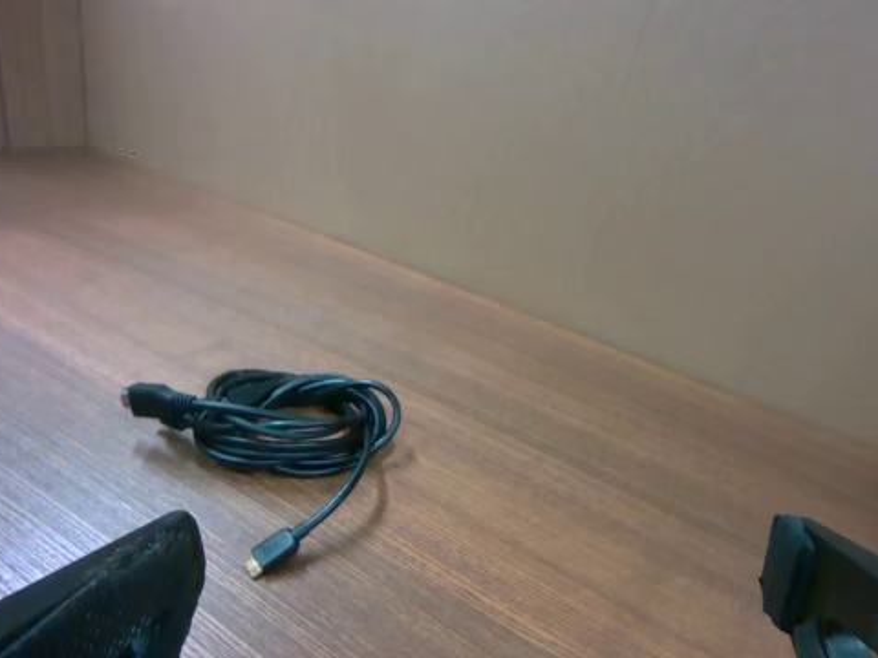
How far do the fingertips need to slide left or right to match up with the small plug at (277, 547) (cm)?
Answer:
left by 11.3
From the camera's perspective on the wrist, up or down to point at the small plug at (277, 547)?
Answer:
down
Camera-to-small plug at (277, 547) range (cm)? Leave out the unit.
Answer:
30.6
